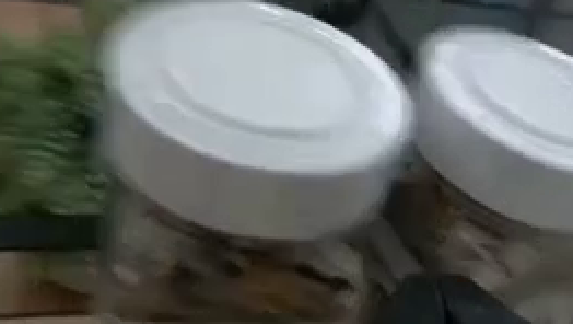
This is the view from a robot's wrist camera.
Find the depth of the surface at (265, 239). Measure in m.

0.103 m

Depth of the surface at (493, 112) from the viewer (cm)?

11.5 cm

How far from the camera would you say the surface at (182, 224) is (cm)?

10.3 cm

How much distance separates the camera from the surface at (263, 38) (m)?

0.114 m

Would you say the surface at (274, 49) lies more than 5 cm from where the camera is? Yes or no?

yes

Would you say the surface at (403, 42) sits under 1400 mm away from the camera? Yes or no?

no

